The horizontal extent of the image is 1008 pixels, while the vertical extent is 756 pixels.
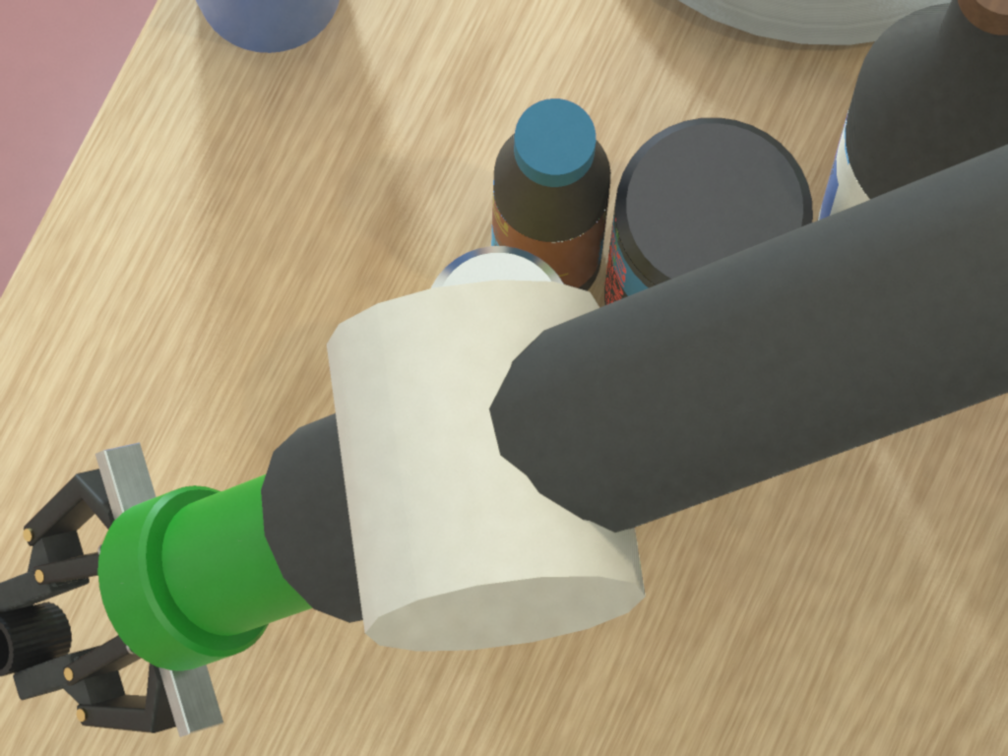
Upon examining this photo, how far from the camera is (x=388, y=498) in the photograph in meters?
1.130

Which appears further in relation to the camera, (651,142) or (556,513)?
(651,142)

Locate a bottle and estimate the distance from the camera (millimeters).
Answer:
(553, 191), 1376 millimeters

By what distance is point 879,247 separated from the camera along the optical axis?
1054mm

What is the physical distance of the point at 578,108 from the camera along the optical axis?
4.479ft

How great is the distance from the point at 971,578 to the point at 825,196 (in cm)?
16.3

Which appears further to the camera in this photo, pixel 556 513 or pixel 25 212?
pixel 25 212

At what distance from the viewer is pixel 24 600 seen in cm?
131.5

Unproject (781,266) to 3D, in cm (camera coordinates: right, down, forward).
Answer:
(8.0, -3.2, 107.6)

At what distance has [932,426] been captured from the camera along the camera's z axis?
1471 millimetres

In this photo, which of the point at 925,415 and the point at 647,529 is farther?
the point at 647,529

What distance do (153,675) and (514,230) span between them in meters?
0.244

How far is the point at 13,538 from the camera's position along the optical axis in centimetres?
145.3

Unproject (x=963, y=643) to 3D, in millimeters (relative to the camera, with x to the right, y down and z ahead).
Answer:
(179, 103, 1446)

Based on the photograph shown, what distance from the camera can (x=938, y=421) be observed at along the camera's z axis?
1.472 metres

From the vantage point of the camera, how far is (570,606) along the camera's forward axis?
1.151 meters

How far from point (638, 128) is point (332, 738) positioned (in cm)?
28.0

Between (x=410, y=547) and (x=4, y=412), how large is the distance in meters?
0.389
